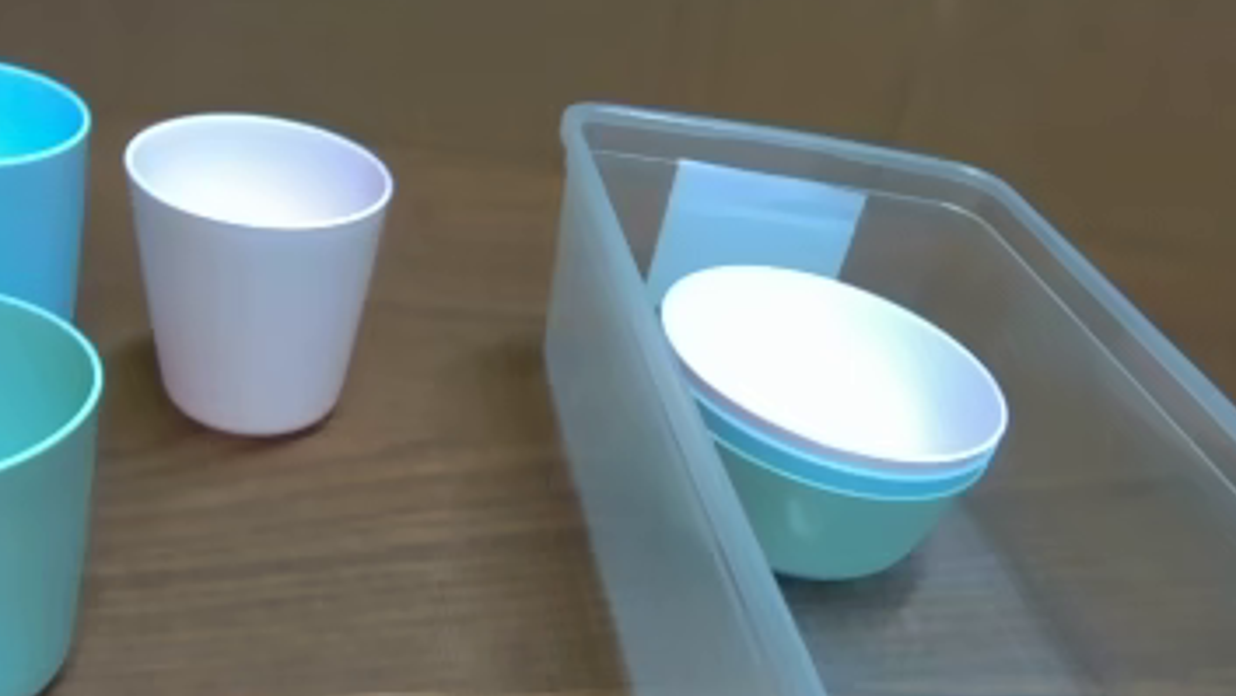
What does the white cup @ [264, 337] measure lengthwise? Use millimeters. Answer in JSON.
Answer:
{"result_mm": 102}
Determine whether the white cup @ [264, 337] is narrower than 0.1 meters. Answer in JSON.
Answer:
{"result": true}
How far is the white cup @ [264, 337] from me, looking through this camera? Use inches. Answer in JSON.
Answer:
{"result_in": 13.5}
